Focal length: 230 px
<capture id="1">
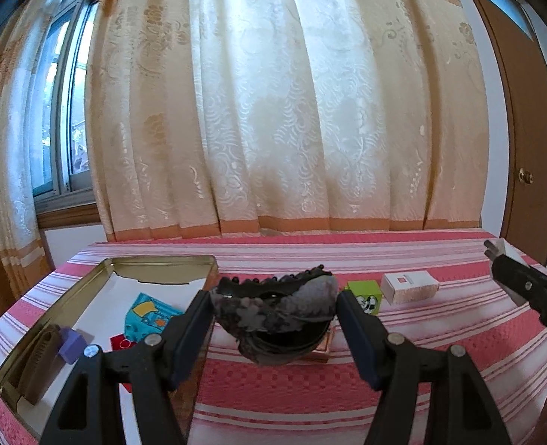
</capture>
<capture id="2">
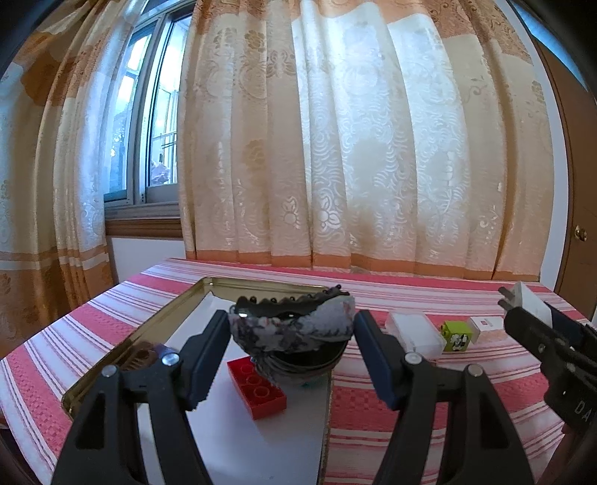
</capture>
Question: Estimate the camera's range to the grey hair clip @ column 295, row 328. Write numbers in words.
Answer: Ten centimetres.

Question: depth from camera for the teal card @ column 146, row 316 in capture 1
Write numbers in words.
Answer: Seventeen centimetres.

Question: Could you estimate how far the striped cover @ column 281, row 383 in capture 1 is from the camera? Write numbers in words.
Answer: Sixteen centimetres.

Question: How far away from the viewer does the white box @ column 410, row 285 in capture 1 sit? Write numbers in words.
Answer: Twenty-five centimetres.

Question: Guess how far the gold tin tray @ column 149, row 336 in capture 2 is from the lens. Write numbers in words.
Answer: Twenty-one centimetres.

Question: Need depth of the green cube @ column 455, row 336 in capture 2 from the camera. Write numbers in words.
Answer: Twenty-two centimetres.

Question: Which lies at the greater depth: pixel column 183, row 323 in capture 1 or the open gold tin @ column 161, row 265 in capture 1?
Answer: The open gold tin @ column 161, row 265 in capture 1.

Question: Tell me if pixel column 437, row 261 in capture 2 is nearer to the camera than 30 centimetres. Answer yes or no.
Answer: No.

